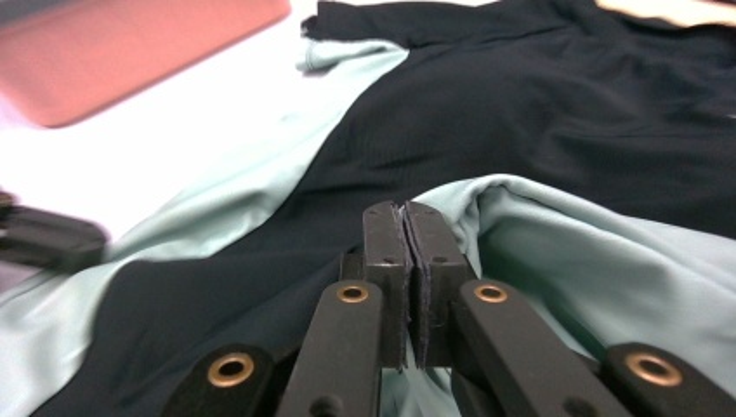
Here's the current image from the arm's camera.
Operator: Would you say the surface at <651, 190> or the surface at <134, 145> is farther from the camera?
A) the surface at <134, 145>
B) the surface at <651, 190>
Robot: A)
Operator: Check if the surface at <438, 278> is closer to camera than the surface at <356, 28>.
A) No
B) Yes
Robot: B)
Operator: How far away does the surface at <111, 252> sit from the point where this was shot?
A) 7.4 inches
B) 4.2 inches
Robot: A)
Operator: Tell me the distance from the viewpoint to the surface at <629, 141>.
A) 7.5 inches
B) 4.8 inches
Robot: A)
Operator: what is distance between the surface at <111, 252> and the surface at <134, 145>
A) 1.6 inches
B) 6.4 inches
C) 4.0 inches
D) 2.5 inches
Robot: C)
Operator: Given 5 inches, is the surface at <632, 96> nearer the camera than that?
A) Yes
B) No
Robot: B)
